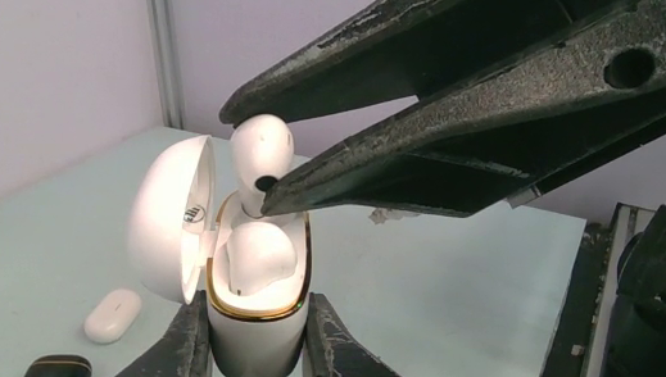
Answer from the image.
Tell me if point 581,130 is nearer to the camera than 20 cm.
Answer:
yes
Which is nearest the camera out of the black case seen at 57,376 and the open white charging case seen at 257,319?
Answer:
the open white charging case
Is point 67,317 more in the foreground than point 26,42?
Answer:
yes
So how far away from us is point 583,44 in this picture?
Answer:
~12.1 cm
